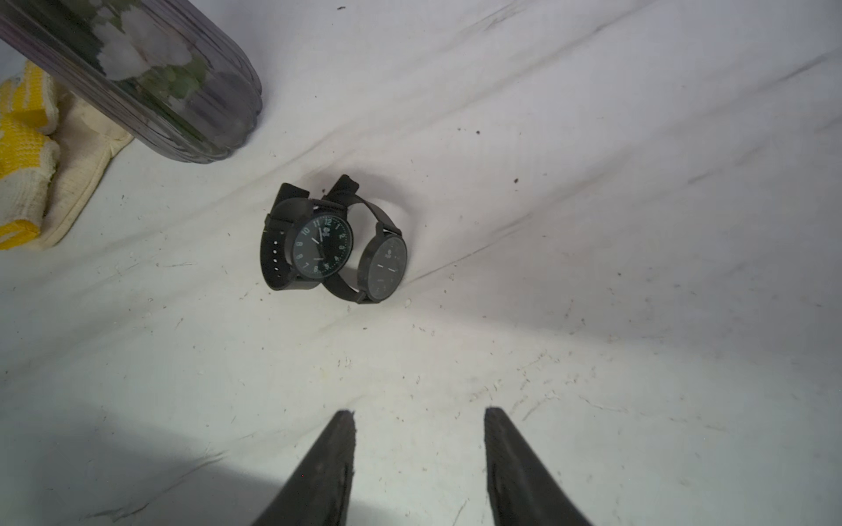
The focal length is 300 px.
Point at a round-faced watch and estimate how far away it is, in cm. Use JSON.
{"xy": [308, 236], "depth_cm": 16.5}
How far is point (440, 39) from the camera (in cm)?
23.4
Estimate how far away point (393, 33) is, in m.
0.243
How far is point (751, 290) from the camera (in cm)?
16.3
